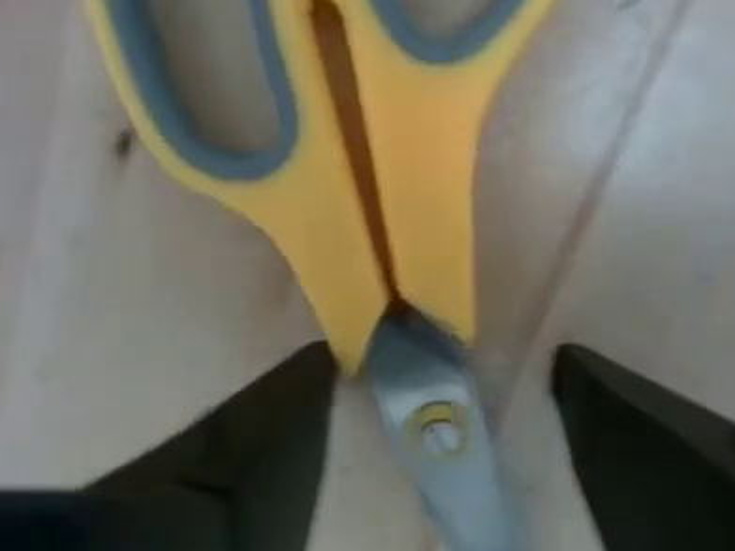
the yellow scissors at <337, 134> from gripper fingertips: 5.0 cm
